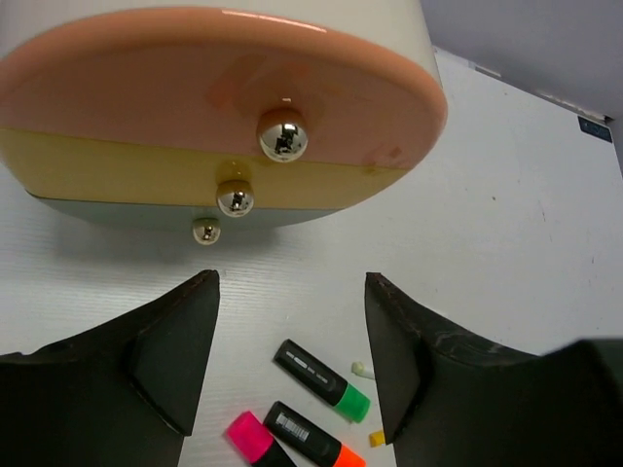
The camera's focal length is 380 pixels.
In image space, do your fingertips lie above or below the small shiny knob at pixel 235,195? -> below
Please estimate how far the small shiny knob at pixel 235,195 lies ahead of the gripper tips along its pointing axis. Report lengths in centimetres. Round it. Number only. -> 8
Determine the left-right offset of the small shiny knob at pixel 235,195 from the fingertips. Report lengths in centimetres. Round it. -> 4 to the left
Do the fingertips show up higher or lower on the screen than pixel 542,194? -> lower
